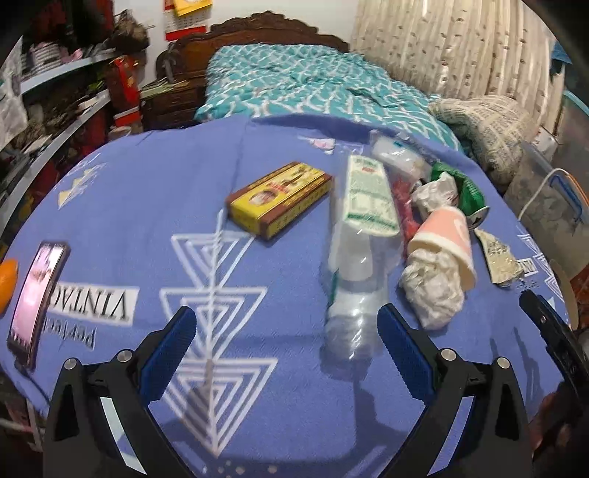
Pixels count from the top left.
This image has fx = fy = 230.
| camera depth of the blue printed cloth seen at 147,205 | 24.5cm |
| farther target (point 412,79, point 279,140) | point 412,79 |
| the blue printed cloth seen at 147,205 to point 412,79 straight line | 194.2cm |
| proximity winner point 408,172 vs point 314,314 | point 314,314 |
